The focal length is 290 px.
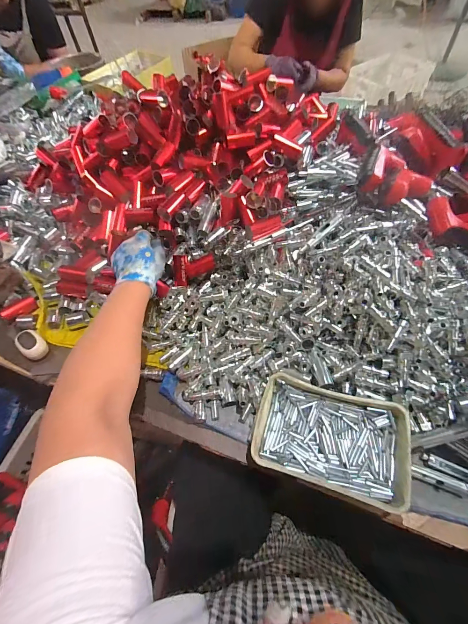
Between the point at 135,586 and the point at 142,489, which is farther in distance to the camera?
the point at 142,489

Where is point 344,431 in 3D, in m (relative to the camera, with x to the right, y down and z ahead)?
(0.166, 0.180, 0.432)

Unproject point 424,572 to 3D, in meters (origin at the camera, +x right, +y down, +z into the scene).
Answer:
(0.314, 0.430, 0.475)

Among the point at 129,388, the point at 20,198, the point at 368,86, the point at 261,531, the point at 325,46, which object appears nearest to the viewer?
the point at 129,388

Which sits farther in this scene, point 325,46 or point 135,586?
point 325,46

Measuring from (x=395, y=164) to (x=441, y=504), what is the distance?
544 millimetres

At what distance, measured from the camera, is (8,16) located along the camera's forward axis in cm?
137.4

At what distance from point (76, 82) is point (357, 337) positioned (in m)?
1.31

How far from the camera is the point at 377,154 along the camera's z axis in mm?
513

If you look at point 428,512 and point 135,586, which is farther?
point 428,512

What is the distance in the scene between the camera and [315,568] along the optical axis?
17.80 inches

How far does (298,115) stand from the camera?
635 millimetres

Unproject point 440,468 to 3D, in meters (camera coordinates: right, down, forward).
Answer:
(0.287, 0.217, 0.400)

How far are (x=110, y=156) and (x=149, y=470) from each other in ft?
2.68

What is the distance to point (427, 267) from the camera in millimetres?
451

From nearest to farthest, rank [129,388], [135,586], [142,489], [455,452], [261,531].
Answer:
[135,586]
[129,388]
[455,452]
[261,531]
[142,489]

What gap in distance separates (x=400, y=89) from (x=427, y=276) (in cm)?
227.8

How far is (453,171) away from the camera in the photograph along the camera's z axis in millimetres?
520

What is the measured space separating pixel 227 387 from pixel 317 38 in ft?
4.65

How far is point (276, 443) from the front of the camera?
42.4 centimetres

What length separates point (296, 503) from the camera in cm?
77.2

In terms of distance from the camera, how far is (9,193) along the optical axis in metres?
0.67

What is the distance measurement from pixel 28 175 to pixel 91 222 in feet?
0.69
